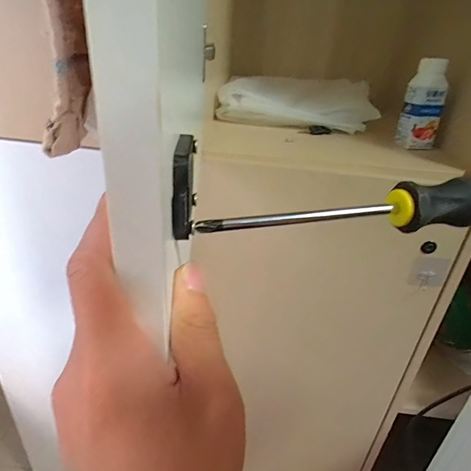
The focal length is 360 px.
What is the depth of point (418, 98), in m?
0.579
